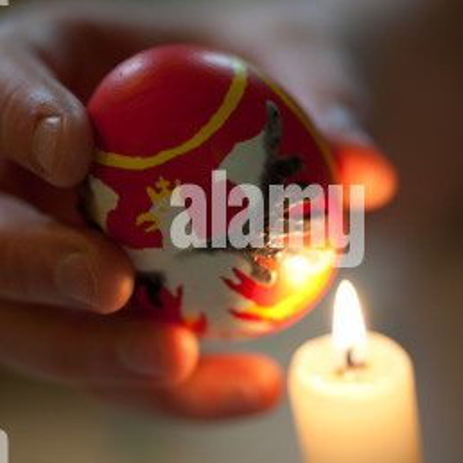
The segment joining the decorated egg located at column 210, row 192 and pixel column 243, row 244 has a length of 13 millimeters.
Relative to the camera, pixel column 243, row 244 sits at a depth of 245 millimeters.
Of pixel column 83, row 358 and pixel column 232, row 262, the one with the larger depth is pixel column 83, row 358.
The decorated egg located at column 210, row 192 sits 239 millimeters from the camera.
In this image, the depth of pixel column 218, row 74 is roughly 242 millimeters.
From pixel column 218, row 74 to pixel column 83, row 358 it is 84 millimeters.
